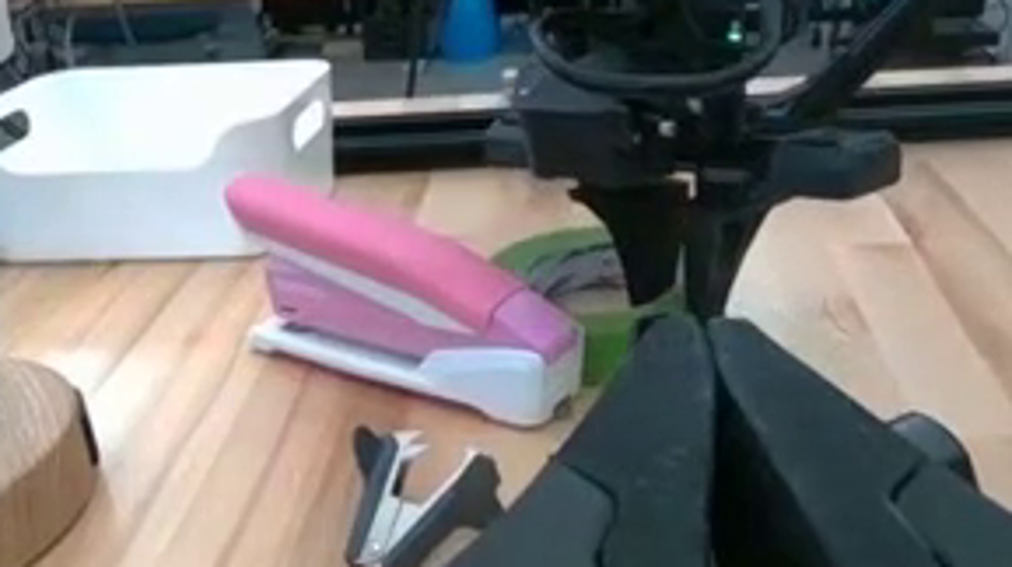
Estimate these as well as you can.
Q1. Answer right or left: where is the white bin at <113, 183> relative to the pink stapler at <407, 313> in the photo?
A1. Left

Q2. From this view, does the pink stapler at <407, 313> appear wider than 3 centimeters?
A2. Yes

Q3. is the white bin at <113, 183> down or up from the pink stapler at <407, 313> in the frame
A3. Up

